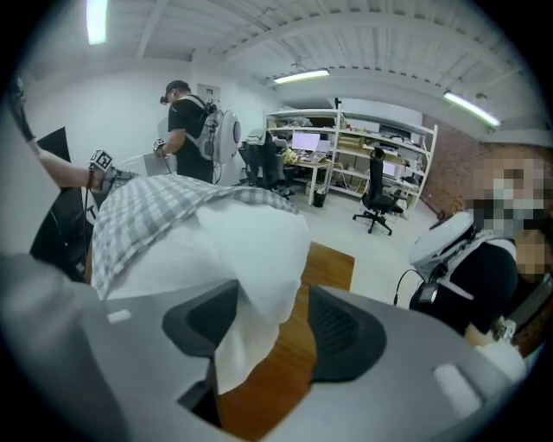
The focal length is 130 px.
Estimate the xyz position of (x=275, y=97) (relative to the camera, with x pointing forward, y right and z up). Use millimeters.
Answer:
(2789, -68, 3252)

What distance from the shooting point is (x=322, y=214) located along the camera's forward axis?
6.549 ft

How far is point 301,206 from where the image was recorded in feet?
7.172

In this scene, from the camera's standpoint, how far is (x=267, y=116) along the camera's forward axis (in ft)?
9.059

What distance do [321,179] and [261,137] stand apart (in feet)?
5.744

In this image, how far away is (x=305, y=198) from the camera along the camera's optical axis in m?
2.458

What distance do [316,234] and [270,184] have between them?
93.0 cm

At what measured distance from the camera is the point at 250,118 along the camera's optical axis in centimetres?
245.0

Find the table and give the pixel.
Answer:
(280, 379)

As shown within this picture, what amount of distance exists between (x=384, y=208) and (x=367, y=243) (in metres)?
0.521

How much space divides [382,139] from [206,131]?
2.825 metres

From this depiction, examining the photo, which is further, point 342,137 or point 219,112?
point 342,137

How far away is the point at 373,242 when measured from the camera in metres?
1.457

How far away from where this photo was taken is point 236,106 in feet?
6.737

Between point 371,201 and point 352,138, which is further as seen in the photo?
point 352,138

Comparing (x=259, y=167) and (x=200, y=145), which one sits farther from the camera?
(x=259, y=167)

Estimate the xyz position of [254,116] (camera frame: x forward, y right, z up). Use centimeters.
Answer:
(252.0, -52.6, 231.6)

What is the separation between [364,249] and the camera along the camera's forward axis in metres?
1.359
